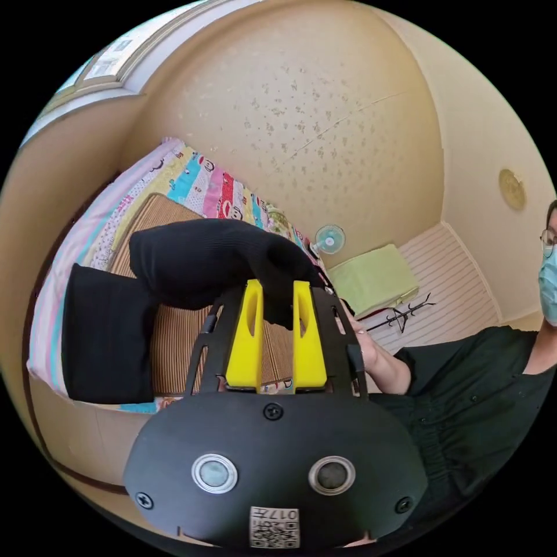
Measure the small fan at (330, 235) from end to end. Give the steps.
Real span ≈ 35.9 cm
Edges: (324, 253), (335, 225)
Span in pixels = √((335 - 324)² + (253 - 225)²) = 30 px
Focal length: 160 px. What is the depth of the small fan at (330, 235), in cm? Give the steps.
Distance = focal length × real span / span in pixels = 160 × 35.9 / 30 = 191.5 cm
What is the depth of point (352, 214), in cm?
189.8
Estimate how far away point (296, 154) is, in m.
1.225
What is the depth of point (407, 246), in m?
2.398
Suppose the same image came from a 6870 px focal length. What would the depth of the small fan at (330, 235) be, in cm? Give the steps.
Distance = focal length × real span / span in pixels = 6870 × 35.9 / 30 = 8221.1 cm
